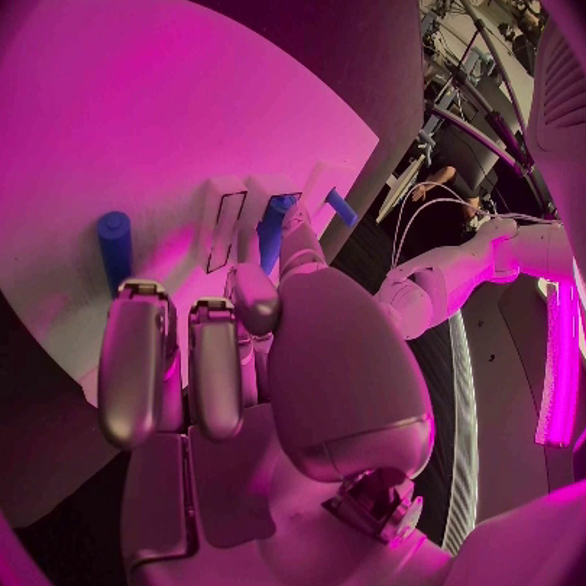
The blue cylinder at column 115, row 245 is at a depth of 2.3 in.
Pixel column 191, row 196 is at a depth of 3.6 in.
Pixel column 223, row 177 is at a depth of 4.0 in.
Pixel column 274, row 235 is at a depth of 5.4 in.
Pixel column 437, row 443 is at a depth of 49.5 in.
Pixel column 442, row 313 is at a depth of 12.0 in.
Of pixel column 342, row 102 and pixel column 245, row 158, the lower depth value goes to pixel column 245, row 158.
